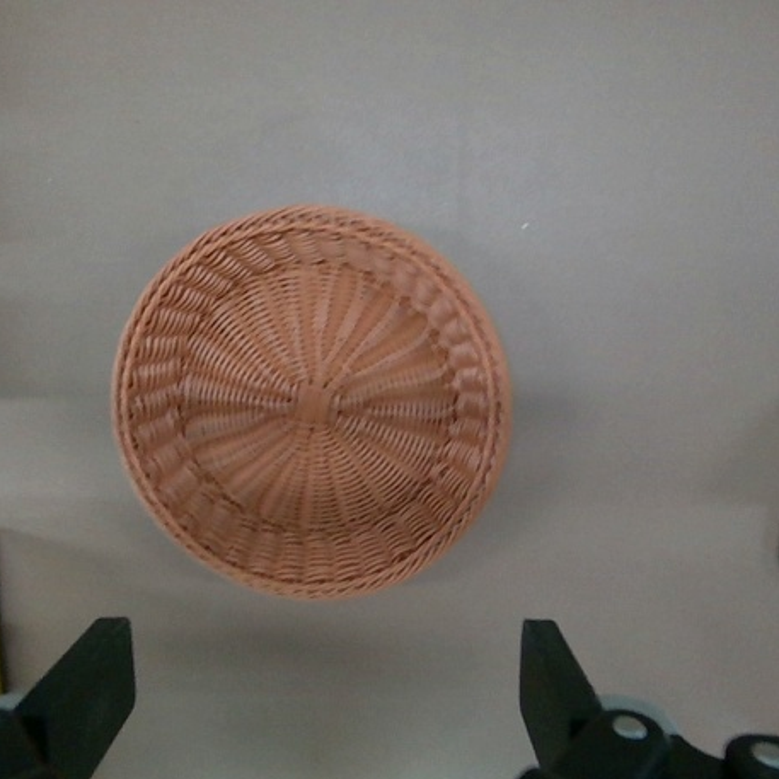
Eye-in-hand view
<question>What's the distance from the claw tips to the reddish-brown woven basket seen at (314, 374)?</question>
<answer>~369 mm</answer>
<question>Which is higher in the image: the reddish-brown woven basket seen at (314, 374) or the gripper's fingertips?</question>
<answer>the reddish-brown woven basket seen at (314, 374)</answer>
